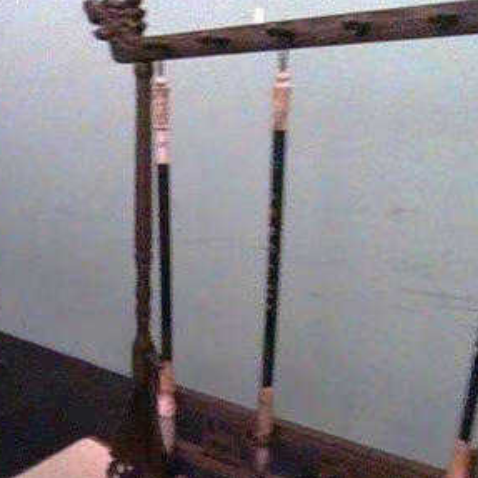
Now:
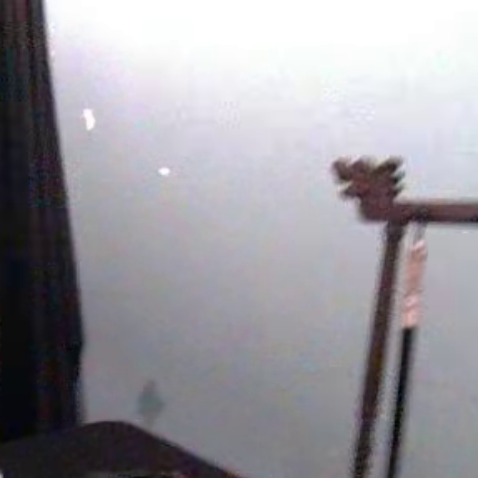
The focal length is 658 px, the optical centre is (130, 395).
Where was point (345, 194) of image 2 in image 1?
[99, 35]
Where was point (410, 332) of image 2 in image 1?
[165, 170]
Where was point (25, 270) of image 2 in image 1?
out of view
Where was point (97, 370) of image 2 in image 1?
out of view
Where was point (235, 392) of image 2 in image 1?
[55, 270]
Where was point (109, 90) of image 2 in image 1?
out of view
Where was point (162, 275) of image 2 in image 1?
out of view
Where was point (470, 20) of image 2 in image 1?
out of view
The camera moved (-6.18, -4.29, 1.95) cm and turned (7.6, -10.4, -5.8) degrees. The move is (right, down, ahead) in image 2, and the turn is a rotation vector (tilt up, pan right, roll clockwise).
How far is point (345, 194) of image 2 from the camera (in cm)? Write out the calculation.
In image 1: (99, 35)
Lens distortion: small
Corrected for the turn = (99, 35) rotated by (-7.6, 10.4, 5.8) degrees = (248, 142)
Parallax in x = 248 - 345 = -97 px
Pixels from centre = 248 - 130 = 118 px
Depth = (focal length · move right - pixels from centre · move ahead) / parallax = (658 · (-6.18) - 118 · 1.95) / (-97) = (-4066.44 - 230.1) / (-97) = -4296.54 / (-97) = 44.3 cm
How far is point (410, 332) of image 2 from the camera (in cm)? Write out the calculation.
In image 1: (165, 170)
Lens distortion: small
Corrected for the turn = (165, 170) rotated by (-7.6, 10.4, 5.8) degrees = (302, 269)
Parallax in x = 302 - 410 = -108 px
Pixels from centre = 302 - 130 = 172 px
Depth = (focal length · move right - pixels from centre · move ahead) / parallax = (658 · (-6.18) - 172 · 1.95) / (-108) = (-4066.44 - 335.4) / (-108) = -4401.84 / (-108) = 40.8 cm
